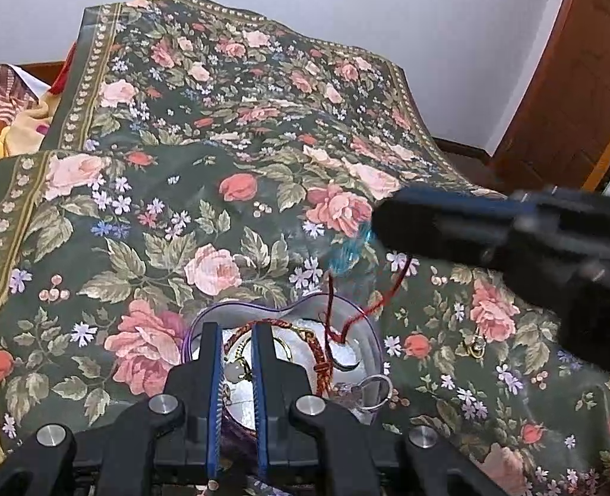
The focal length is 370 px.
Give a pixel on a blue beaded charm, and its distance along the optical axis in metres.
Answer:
(348,258), 0.246 metres

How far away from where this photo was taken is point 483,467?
0.596ft

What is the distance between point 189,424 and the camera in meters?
0.074

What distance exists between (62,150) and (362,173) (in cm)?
26.8

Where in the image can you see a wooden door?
(595, 56)

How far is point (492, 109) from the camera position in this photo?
6.612 ft

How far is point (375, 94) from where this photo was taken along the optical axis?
0.757 metres

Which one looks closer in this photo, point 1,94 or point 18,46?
point 1,94

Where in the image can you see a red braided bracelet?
(319,356)

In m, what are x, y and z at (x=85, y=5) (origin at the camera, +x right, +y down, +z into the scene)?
(-0.788, -0.940, 0.971)

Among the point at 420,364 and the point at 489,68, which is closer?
the point at 420,364

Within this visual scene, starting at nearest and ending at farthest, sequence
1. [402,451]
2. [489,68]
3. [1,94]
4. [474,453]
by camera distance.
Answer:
1. [402,451]
2. [474,453]
3. [1,94]
4. [489,68]

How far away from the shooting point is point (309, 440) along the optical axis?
0.074 meters

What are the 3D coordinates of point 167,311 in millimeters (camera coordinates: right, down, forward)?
(-75, 36, 190)

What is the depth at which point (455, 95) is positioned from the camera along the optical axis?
6.141 feet

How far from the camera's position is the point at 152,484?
5.5 cm

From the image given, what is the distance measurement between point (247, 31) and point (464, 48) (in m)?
1.524

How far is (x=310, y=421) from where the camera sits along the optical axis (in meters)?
0.076

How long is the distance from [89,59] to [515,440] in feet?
2.245

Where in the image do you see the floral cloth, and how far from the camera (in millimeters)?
(179, 192), 253 millimeters

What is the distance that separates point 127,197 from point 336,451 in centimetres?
23.3
